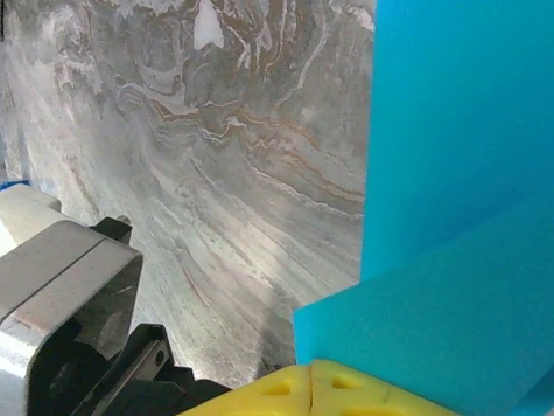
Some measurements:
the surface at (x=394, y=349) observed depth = 7.6 cm.
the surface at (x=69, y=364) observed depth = 11.0 cm.
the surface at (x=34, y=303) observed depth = 9.5 cm.
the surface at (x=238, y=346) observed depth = 19.0 cm.
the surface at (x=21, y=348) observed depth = 8.9 cm.
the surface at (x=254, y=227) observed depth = 16.5 cm.
